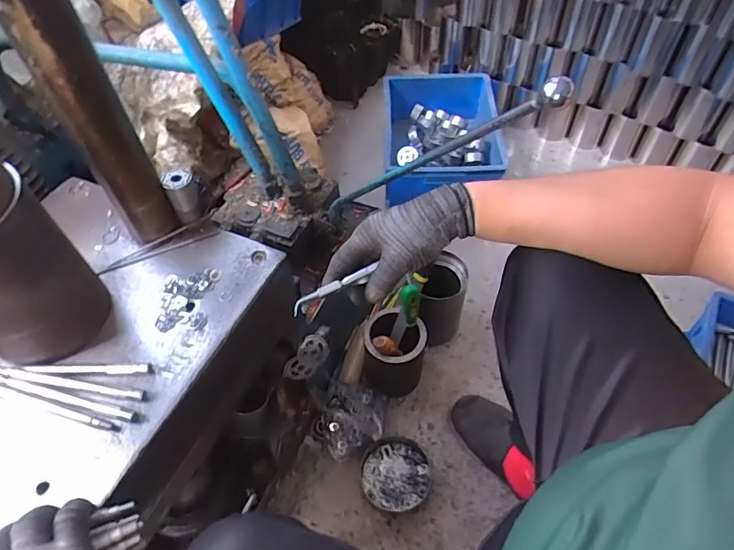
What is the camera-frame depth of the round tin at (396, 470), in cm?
88.4
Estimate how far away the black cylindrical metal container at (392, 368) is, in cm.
94.5
